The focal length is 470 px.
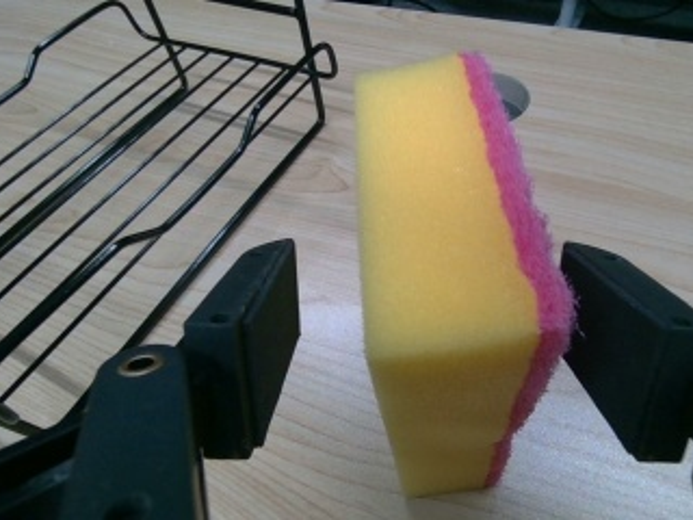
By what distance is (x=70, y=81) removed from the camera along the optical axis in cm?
34.5

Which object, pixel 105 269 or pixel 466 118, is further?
pixel 105 269

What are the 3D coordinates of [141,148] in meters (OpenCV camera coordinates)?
(-0.118, -0.065, 0.286)

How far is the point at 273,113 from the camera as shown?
0.279m

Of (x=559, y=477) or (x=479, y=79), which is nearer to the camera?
(x=479, y=79)

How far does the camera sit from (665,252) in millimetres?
186

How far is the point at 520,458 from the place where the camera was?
15.1 centimetres

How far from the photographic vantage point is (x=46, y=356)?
208mm

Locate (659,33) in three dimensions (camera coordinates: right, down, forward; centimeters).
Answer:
(96.6, -70.0, 135.9)

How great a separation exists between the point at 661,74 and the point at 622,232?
12.5 centimetres

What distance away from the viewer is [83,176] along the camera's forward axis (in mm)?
279

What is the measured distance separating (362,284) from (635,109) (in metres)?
0.241

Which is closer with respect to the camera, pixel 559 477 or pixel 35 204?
pixel 559 477

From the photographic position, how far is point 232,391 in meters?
0.075

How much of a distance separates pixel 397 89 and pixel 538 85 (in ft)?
0.670

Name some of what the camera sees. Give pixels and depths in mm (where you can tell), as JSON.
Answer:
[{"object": "yellow sponge", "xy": [451, 196], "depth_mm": 77}, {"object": "wire rack", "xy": [94, 185]}]

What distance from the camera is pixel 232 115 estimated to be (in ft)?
0.939

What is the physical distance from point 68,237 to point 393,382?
23.4cm
